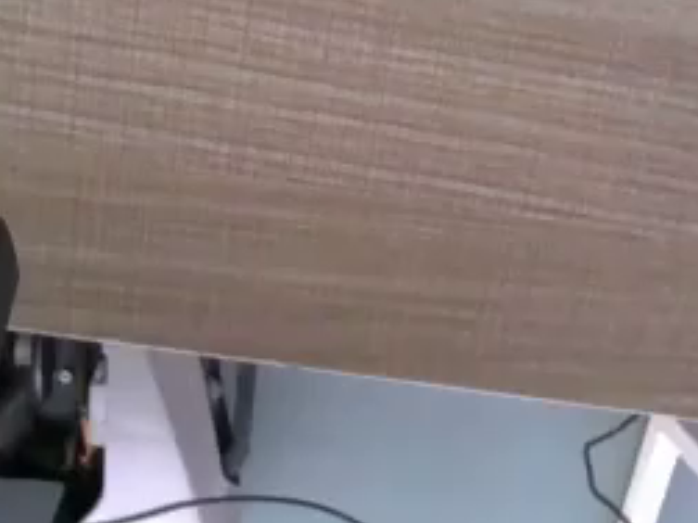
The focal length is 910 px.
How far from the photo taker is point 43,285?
0.250 m

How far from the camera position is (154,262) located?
25.2cm

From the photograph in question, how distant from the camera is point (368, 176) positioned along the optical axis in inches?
9.96

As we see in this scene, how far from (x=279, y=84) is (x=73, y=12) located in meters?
0.056

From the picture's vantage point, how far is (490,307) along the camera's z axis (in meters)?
0.268

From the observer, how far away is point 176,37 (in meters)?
0.238

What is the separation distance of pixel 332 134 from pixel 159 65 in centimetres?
5.0

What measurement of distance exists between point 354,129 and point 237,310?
0.061m

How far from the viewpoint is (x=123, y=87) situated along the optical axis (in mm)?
239

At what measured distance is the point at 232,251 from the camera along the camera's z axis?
0.254m

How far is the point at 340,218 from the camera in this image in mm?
255

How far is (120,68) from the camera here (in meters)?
0.238

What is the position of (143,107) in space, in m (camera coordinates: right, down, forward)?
(-0.055, -0.041, 0.241)

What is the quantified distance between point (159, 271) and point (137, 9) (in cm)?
7.1

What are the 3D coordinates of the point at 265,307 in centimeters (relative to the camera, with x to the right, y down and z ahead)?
(-2.4, 1.3, 26.0)

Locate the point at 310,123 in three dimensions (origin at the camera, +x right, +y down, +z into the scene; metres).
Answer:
(-0.011, -0.037, 0.248)
